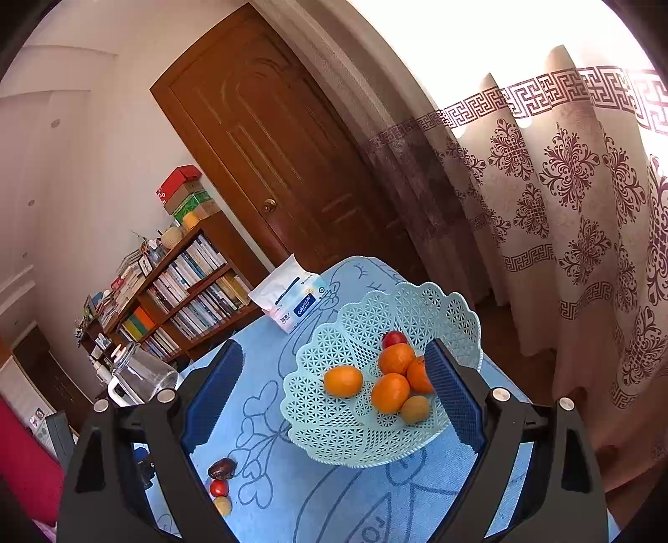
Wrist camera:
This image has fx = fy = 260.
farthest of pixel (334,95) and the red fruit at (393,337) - pixel (334,95)
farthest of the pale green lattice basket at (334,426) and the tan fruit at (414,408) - the pale green lattice basket
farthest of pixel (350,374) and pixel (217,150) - pixel (217,150)
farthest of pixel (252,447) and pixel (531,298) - pixel (531,298)
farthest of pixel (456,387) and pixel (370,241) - pixel (370,241)
